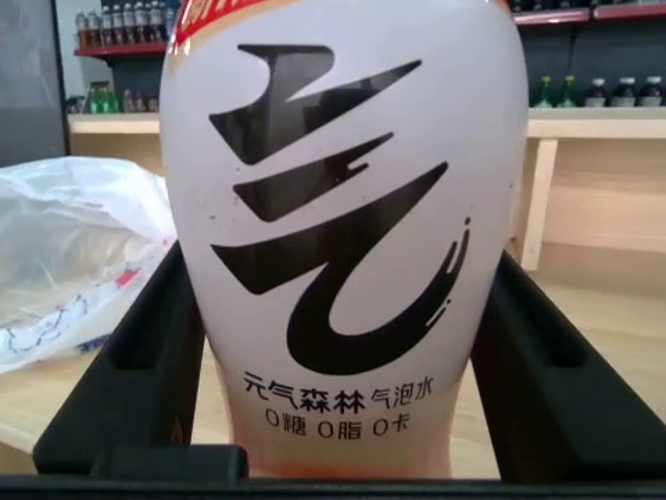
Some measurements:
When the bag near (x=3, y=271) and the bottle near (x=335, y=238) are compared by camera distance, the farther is the bag.
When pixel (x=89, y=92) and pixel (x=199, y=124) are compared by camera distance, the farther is pixel (x=89, y=92).
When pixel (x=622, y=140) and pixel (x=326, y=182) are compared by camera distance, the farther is pixel (x=622, y=140).
